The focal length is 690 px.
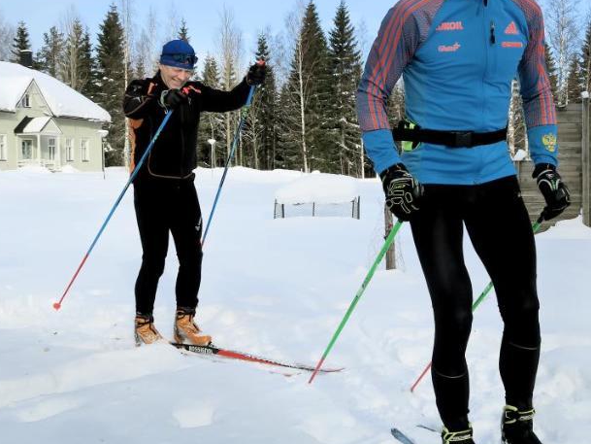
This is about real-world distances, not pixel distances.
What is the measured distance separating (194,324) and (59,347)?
85cm

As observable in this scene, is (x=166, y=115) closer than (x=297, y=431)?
No

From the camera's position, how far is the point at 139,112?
4.70 meters

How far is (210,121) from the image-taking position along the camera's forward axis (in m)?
44.3

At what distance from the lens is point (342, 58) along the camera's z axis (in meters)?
41.8

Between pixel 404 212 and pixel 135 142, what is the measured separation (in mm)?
2901

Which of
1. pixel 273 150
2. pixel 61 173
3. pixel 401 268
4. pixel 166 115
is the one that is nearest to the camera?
pixel 166 115

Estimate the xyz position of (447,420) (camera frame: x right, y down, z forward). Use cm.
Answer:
(54, 69, 242)

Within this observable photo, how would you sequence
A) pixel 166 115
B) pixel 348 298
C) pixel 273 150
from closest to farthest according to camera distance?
1. pixel 166 115
2. pixel 348 298
3. pixel 273 150

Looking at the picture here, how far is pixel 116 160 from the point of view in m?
52.6

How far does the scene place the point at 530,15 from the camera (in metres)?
2.58

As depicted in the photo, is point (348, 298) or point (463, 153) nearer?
point (463, 153)

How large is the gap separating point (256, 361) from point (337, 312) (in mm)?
1250

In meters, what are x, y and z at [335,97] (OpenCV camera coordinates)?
(2.48, -7.58, 41.65)

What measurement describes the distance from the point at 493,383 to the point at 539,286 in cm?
249

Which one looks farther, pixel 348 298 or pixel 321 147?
pixel 321 147

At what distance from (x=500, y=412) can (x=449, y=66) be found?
1.67 metres

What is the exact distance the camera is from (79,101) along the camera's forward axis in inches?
1622

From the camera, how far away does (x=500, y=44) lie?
2.45m

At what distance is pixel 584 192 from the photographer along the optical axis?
36.2 ft

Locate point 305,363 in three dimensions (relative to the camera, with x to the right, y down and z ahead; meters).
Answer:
(0.07, 0.86, 4.28)

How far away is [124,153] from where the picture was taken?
4619 cm

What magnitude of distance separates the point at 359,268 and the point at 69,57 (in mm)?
48784
